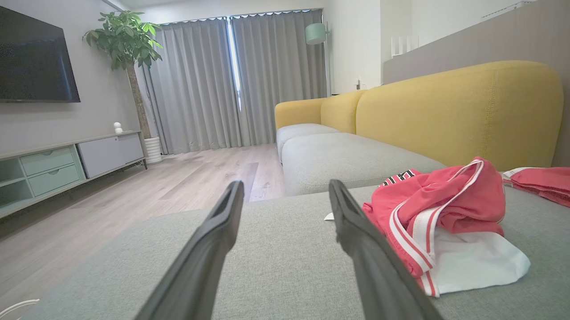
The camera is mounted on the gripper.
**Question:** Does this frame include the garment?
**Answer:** Yes

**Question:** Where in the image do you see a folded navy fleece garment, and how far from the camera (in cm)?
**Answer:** Folded navy fleece garment not visible

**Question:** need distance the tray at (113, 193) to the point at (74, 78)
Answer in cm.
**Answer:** Not in the image

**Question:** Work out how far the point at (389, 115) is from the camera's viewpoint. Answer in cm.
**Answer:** ~123 centimeters

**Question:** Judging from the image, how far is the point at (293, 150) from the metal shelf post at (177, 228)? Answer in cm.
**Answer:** Not visible

